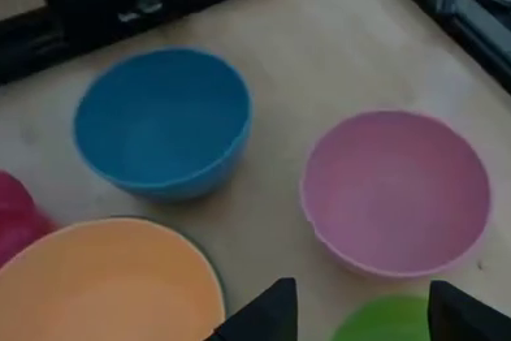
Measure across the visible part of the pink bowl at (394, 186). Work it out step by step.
Actual span: about 14.8 cm
Edges: (305, 173), (488, 216)
Span in pixels = sqrt((488 - 305)^2 + (216 - 173)^2) = 188 px
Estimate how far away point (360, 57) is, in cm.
49.5
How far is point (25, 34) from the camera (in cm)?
48.8
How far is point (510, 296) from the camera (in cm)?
36.9
